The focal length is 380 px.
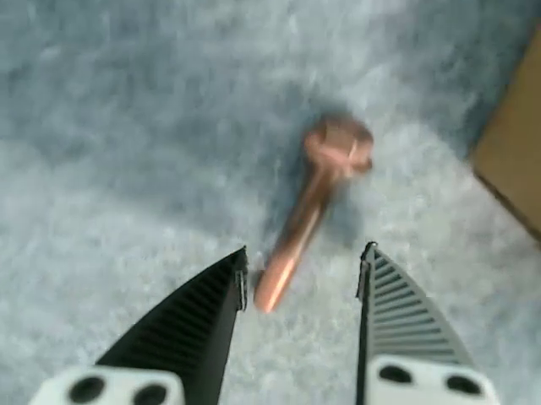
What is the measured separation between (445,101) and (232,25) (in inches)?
2.41

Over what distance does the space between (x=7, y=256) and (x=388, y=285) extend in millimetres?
134

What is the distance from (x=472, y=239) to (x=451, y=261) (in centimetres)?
1.0

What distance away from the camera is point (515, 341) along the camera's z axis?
15.1 centimetres

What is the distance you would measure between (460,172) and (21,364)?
198 mm

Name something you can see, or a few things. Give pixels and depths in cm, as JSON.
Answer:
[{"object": "carpet", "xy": [128, 126], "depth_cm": 11.4}, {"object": "bolt", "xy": [317, 198], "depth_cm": 12.1}]

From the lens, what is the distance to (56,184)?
0.124 meters

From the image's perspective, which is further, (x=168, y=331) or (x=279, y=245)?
(x=279, y=245)

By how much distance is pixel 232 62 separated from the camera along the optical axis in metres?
0.103

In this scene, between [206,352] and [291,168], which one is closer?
[206,352]

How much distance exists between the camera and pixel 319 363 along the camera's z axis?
163mm

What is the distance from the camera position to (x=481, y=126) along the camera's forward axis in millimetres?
109

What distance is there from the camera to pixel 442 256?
0.132 metres

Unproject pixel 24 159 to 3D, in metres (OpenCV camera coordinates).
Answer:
(-0.077, -0.013, 0.121)

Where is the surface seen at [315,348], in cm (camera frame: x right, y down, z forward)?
(1.9, 6.0, 15.8)

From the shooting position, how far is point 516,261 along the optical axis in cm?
13.2

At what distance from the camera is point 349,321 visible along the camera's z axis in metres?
0.150

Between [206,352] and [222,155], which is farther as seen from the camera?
[222,155]
